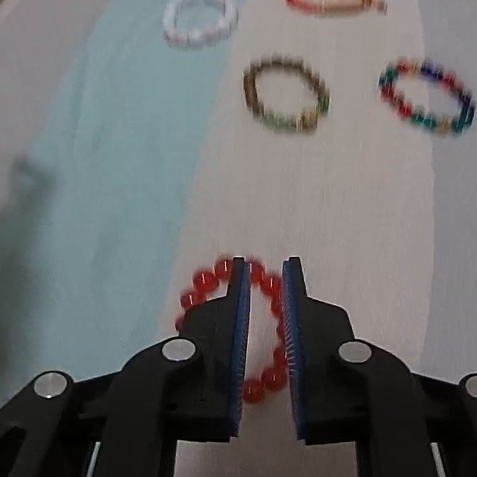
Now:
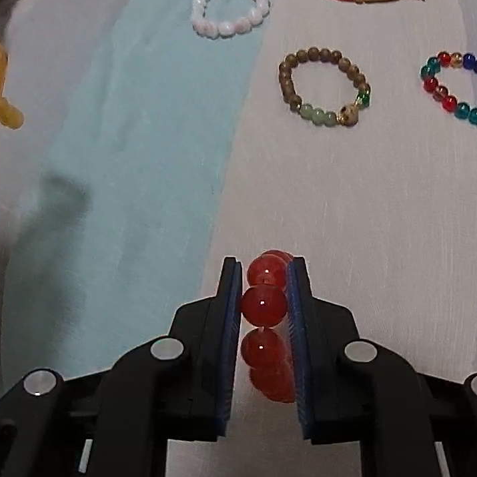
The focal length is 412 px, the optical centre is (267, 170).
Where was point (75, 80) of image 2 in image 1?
[52, 85]
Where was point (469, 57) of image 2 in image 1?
[427, 65]
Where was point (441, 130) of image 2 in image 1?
[396, 136]
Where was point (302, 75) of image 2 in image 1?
[265, 81]
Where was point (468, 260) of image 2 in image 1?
[420, 259]
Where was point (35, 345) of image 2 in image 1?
[13, 340]
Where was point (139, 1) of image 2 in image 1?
[114, 9]
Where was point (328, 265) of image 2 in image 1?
hidden
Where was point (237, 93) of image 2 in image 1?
[204, 100]
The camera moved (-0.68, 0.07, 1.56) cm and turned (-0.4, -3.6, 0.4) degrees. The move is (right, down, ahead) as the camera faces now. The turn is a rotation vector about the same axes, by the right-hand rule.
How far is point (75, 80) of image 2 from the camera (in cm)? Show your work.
In image 1: (52, 85)
Lens distortion: too large to triangulate
Estimated depth: about 30.7 cm
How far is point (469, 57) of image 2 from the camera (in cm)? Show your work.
In image 1: (427, 65)
Lens distortion: too large to triangulate
Estimated depth: about 25.0 cm
